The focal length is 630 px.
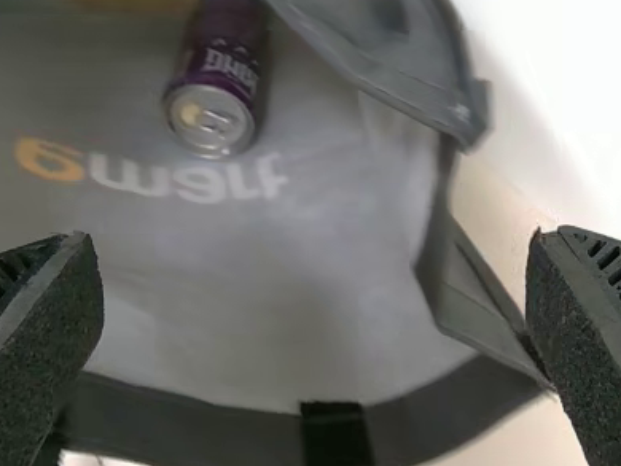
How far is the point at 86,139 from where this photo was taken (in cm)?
39.4

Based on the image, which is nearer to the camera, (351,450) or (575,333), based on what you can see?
(575,333)

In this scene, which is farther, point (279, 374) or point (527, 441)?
point (527, 441)

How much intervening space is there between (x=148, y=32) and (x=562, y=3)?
0.288 metres

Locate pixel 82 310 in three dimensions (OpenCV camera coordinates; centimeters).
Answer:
(-3.9, 1.3, 11.1)

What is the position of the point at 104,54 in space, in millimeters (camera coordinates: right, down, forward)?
(-143, -125, 443)

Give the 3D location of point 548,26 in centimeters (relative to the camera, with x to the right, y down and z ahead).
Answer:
(14.6, -12.7, 36.8)

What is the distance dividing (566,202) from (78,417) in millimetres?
336

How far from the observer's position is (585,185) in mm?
399

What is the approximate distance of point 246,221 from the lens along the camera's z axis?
1.207ft

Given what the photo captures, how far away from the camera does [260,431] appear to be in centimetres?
23.7

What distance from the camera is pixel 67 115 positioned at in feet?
1.325

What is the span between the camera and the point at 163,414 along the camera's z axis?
0.737ft

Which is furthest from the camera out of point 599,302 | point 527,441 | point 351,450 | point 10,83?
point 10,83

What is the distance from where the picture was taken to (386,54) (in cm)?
16.2

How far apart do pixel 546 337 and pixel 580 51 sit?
30.6 centimetres

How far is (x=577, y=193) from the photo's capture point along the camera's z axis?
407mm

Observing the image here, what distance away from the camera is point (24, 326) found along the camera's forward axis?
9.0 centimetres

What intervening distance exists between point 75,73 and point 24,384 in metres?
0.379

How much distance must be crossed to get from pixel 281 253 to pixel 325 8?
21.1cm

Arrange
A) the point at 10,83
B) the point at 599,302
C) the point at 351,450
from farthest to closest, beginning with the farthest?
1. the point at 10,83
2. the point at 351,450
3. the point at 599,302

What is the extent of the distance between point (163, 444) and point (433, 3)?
169mm

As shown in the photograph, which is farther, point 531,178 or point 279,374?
point 531,178
